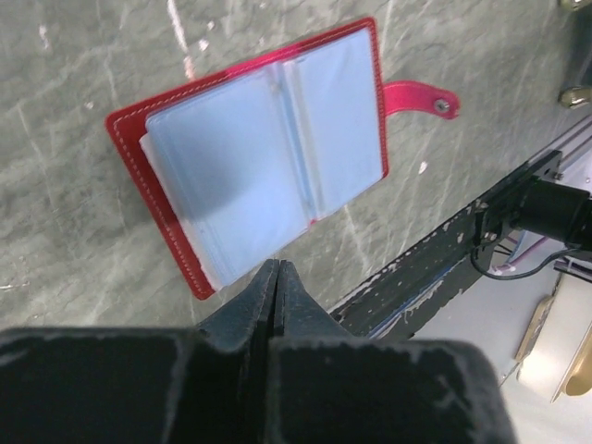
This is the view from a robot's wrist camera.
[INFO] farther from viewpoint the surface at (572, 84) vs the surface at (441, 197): surface at (572, 84)
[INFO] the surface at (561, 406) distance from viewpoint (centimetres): 82
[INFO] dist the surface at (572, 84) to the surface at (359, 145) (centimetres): 39
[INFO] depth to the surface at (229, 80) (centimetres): 16
